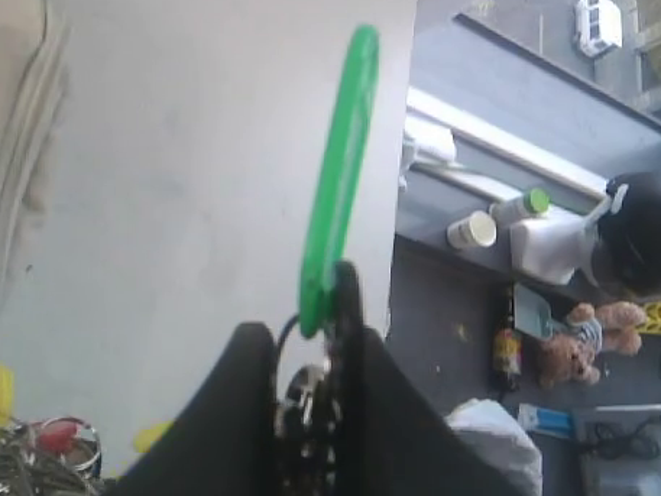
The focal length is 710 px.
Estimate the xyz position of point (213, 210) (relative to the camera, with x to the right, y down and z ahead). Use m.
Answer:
(-0.083, -0.027, 0.500)

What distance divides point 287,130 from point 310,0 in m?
0.132

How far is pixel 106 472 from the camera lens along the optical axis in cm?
42.3

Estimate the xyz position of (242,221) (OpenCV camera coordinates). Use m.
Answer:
(-0.064, -0.019, 0.511)

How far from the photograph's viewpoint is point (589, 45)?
2268 millimetres

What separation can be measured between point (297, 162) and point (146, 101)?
0.125 meters

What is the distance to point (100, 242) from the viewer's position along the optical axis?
450mm

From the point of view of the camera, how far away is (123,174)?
1.536 feet

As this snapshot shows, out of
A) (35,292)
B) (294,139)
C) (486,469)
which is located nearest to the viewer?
(486,469)

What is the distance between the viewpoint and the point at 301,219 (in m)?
0.541

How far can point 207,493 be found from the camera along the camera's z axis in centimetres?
7.3

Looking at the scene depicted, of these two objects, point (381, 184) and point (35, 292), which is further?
point (381, 184)

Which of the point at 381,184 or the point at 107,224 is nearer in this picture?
the point at 107,224

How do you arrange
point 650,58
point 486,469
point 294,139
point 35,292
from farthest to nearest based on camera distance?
point 650,58
point 294,139
point 35,292
point 486,469

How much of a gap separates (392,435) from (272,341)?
0.030 meters

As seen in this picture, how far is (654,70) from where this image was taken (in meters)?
2.396

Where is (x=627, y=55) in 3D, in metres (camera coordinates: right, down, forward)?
(0.988, -0.644, 2.400)

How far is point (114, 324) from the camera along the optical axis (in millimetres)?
443

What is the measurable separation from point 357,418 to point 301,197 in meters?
0.456

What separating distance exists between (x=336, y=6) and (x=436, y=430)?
57.9 centimetres

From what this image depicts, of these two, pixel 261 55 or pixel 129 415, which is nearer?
pixel 129 415

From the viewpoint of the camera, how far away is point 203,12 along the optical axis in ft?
1.759

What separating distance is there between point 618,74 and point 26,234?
2.284 metres
